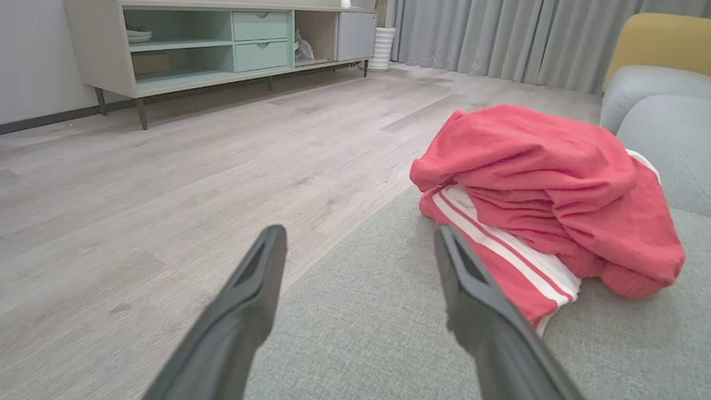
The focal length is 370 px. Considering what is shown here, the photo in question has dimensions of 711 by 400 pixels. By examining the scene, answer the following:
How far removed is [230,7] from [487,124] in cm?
185.3

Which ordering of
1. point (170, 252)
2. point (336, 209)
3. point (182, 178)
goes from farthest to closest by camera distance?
point (182, 178) → point (336, 209) → point (170, 252)

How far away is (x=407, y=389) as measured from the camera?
0.21 m

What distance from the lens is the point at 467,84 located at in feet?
10.40

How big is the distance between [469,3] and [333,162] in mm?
2931

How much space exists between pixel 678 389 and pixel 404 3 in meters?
4.19

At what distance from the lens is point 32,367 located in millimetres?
593

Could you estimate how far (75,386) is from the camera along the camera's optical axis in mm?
569

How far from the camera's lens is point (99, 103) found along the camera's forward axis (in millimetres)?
1742

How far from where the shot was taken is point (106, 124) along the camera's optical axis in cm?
165.6

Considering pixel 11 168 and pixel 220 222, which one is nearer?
pixel 220 222

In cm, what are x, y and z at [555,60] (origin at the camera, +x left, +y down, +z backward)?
(-181.8, -127.1, -331.6)

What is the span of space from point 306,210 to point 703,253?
0.91 metres

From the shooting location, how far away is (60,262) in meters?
0.83

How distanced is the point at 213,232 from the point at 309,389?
0.83m

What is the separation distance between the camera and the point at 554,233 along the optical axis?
268 millimetres

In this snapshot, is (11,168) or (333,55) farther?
(333,55)

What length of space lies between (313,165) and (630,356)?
1.25m

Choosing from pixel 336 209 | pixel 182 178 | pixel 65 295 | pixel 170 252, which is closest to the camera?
pixel 65 295

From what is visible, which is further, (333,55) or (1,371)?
(333,55)

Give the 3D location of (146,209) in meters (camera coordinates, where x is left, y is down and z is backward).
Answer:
(0.597, 0.027, -1.052)

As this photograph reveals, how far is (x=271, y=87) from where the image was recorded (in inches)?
96.57

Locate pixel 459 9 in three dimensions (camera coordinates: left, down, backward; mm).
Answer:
(-1007, -1852, -3566)
